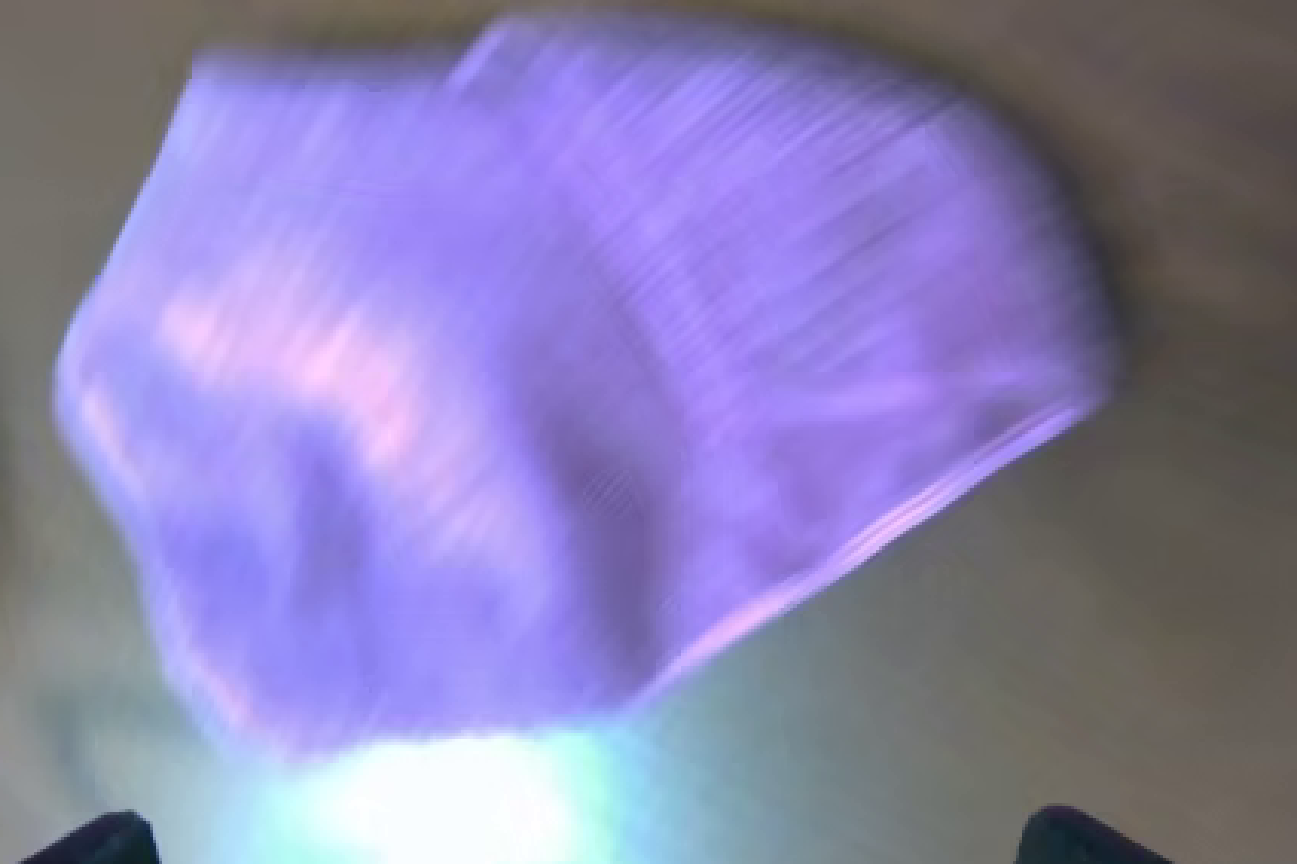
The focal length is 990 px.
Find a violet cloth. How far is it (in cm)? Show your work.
Position in the image: (587, 312)
Opposite edges: (65, 432), (1100, 296)
Apparent size = √((1100 − 65)² + (432 − 296)²) = 1044 px
Actual size ≈ 27.1 cm
Depth = focal length × actual size ÷ apparent size = 990 × 27.1 ÷ 1044 = 25.7 cm
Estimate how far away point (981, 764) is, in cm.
21.4
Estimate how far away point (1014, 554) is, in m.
0.21
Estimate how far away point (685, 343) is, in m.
0.23
